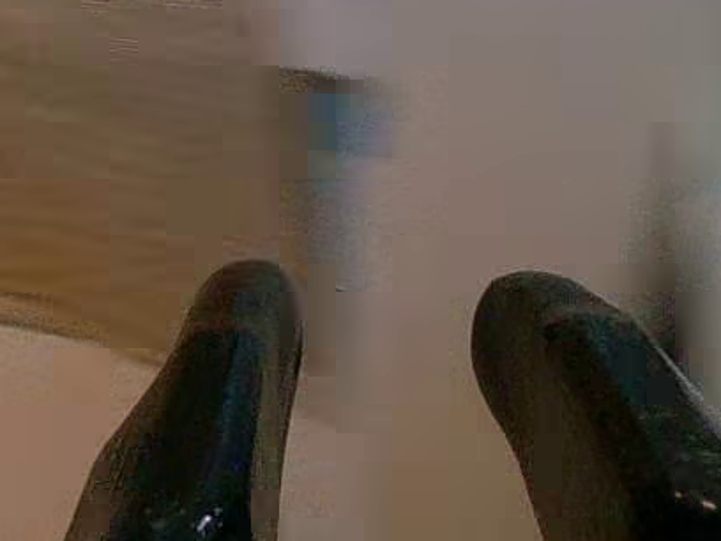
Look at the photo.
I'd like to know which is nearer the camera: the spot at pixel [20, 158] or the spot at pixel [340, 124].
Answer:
The spot at pixel [340, 124] sits closer.
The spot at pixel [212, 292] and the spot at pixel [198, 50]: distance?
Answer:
Straight line: 17 cm.
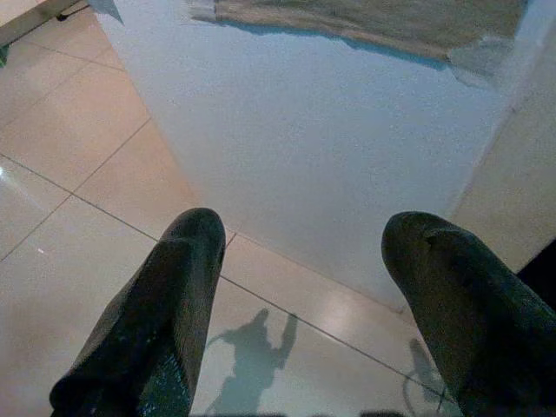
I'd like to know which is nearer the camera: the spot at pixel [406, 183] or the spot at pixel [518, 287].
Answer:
The spot at pixel [518, 287] sits closer.
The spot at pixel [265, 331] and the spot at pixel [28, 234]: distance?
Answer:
Straight line: 73 cm.
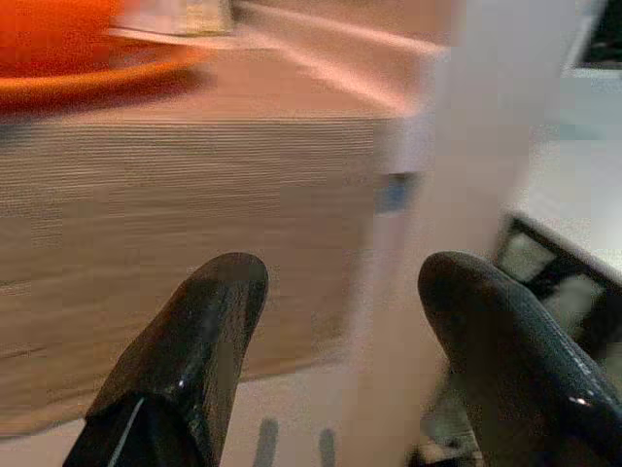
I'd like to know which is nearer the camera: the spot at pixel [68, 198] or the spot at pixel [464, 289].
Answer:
The spot at pixel [464, 289] sits closer.
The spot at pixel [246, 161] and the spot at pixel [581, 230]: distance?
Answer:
Straight line: 30 cm.
